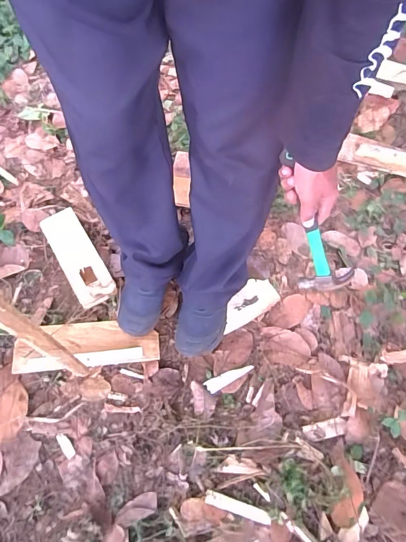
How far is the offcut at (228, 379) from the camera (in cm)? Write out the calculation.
Edge pixels: (206, 389), (253, 366)
Real size ≈ 11.5 cm
Size in the image = sqrt((253 - 206)^2 + (389 - 366)^2) = 52 px
Focal length ≈ 390 px
Depth = focal length * real size / size in the image = 390 * 11.5 / 52 = 86.2 cm
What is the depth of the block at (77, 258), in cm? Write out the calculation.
Edge pixels: (54, 214), (102, 302)
Real size ≈ 25.7 cm
Size in the image = sqrt((102 - 54)^2 + (302 - 214)^2) = 100 px
Depth = focal length * real size / size in the image = 390 * 25.7 / 100 = 100.2 cm
